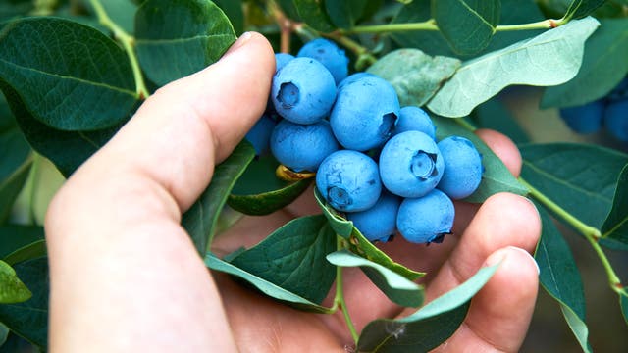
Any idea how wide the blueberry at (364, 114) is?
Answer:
Approximately 1.6 cm.
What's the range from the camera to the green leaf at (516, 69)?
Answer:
The depth is 23.0 cm.
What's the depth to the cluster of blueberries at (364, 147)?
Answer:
Roughly 22.5 cm.
